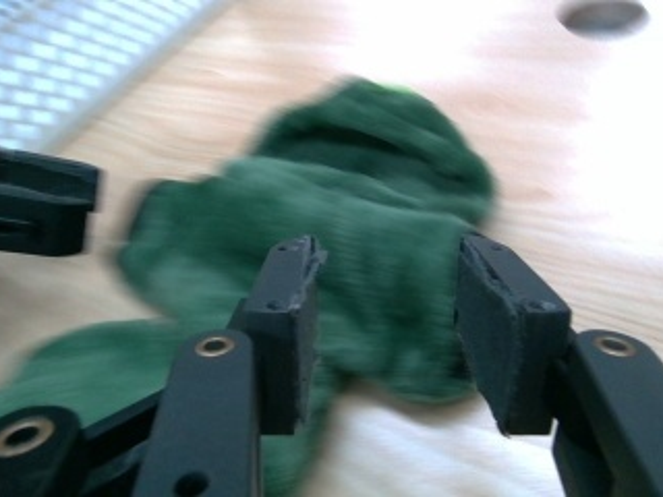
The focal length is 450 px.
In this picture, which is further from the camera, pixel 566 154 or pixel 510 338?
pixel 566 154

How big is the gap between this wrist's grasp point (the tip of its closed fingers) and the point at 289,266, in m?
0.032

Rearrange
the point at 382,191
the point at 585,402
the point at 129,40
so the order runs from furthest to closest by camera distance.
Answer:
the point at 129,40, the point at 382,191, the point at 585,402

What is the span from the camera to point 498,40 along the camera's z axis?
28.9 centimetres

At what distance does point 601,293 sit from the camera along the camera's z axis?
0.167 metres

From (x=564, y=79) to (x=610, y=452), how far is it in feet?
0.821

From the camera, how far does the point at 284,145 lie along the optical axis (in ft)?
0.781

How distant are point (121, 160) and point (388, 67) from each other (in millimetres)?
187

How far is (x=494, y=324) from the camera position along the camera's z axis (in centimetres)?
8.0

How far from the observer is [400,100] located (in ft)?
0.700

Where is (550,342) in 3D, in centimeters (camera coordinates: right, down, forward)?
(3.5, 1.5, 7.1)

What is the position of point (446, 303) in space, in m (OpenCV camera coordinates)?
(0.038, 0.018, 0.146)

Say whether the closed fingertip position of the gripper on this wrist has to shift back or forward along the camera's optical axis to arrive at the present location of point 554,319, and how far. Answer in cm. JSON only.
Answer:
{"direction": "back", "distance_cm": 4.2}

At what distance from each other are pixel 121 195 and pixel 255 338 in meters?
0.240

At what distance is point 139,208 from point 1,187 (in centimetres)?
6.1

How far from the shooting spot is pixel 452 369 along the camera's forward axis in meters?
0.151

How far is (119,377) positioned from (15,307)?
9.8 cm

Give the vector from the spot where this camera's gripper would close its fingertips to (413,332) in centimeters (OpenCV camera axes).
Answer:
(1.5, 2.3, 4.5)

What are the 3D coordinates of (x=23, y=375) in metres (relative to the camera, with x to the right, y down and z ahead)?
(-0.128, 0.053, 0.192)

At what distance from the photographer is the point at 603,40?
0.263m

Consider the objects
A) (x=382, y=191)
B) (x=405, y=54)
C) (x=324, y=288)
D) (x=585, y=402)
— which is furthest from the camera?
(x=405, y=54)

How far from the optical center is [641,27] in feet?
0.860

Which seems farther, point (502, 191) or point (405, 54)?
point (405, 54)

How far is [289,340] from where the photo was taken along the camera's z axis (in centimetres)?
7.3

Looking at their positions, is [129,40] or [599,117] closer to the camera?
[599,117]

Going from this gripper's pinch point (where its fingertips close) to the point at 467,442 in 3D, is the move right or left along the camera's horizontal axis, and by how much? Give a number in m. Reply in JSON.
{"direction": "right", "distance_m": 0.031}

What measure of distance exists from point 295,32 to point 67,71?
16.8cm
